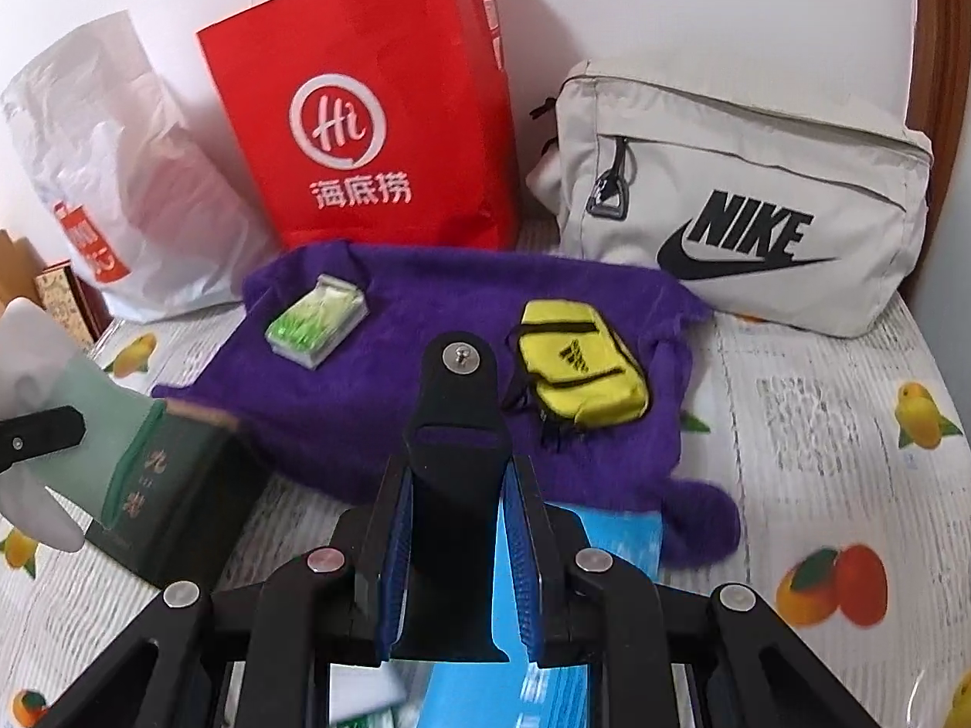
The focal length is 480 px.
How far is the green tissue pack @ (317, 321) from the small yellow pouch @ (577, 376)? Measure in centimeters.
About 20.2 centimeters, straight-line.
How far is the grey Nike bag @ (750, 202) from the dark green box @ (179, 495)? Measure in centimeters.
About 41.4 centimeters, straight-line.
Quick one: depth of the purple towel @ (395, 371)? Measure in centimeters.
Somewhere near 34.9 centimeters.
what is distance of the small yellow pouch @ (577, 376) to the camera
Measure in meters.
That's 0.290 meters.
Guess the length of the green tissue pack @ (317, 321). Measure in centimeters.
Roughly 8.4 centimeters.
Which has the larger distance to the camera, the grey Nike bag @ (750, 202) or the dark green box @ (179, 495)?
the grey Nike bag
